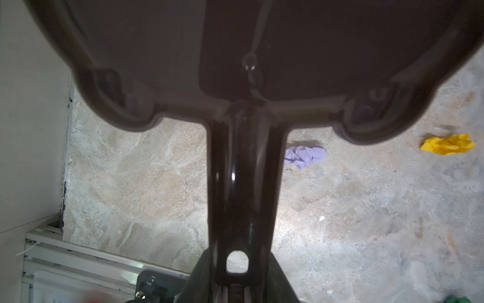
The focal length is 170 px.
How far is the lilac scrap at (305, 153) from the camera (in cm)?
22.1
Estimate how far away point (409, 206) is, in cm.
24.0
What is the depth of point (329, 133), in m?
0.24
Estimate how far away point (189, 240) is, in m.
0.27
